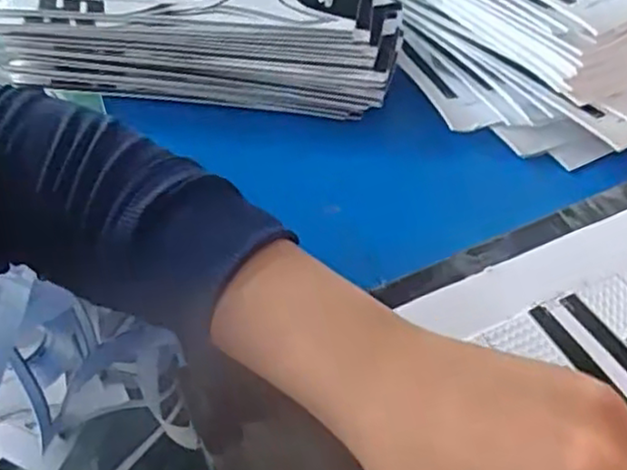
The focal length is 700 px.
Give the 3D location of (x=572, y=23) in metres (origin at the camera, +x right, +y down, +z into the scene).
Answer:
(0.167, -0.137, 0.452)

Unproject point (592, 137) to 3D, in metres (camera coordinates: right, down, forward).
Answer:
(0.177, -0.062, 0.444)

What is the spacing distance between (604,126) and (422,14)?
15.9 centimetres

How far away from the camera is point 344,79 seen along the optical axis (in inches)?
18.49

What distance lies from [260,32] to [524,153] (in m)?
0.201

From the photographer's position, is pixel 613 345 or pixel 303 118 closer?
pixel 613 345

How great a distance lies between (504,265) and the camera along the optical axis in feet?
1.162

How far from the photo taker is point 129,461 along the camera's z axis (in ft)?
2.688

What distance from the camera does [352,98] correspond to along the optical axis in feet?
1.536

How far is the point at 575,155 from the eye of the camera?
1.473 ft

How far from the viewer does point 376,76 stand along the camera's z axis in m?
0.469

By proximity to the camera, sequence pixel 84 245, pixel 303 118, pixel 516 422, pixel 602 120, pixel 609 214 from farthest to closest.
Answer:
pixel 303 118
pixel 602 120
pixel 609 214
pixel 84 245
pixel 516 422

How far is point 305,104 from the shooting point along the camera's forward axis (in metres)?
0.482

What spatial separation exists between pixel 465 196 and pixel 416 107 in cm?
7.1

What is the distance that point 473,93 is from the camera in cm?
47.9

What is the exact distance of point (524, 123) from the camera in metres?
0.452

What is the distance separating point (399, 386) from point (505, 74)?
0.290m

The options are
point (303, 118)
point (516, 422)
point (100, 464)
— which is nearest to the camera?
point (516, 422)

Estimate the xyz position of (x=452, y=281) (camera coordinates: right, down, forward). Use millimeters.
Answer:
(69, 23, 350)

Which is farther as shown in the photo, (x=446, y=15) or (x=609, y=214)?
(x=446, y=15)

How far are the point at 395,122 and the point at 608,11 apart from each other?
0.526 feet

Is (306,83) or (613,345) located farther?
(306,83)

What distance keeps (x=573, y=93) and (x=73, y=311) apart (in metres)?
0.513
